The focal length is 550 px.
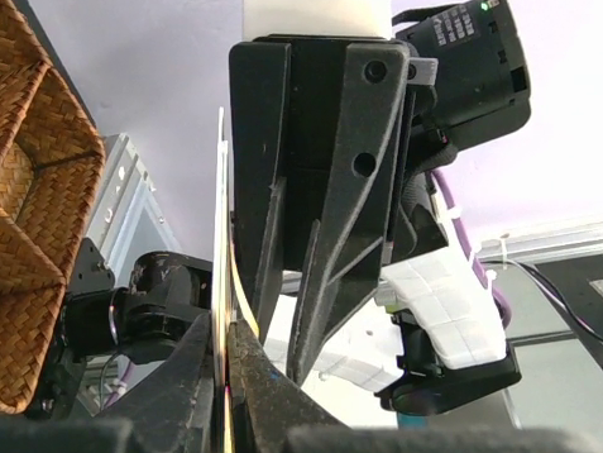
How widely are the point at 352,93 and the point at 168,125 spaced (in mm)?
531

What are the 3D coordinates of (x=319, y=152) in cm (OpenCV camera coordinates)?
(0.6, -2.7, 21.0)

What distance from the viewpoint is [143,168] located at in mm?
730

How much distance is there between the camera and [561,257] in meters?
0.790

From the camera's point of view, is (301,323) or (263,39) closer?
(301,323)

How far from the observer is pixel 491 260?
2.657 ft

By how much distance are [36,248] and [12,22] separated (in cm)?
17.5

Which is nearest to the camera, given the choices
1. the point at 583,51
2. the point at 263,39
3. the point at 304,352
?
the point at 304,352

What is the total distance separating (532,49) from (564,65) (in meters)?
0.041

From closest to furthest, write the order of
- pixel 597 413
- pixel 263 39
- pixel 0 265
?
pixel 263 39, pixel 0 265, pixel 597 413

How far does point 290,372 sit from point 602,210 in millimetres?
709

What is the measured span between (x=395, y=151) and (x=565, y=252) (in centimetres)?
65.6

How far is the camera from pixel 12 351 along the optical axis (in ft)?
1.141

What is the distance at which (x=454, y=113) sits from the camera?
0.293 metres

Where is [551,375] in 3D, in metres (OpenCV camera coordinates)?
(1.122, 0.677, 2.584)

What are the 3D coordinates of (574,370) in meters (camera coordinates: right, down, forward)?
(1.217, 0.650, 2.580)

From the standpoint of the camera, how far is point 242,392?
9.0 centimetres

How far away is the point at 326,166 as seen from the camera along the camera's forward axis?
0.689 feet

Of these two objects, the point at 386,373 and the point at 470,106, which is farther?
the point at 386,373

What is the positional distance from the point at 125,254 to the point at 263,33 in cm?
48.3

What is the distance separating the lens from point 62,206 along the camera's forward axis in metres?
0.446

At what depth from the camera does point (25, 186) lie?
0.472 metres
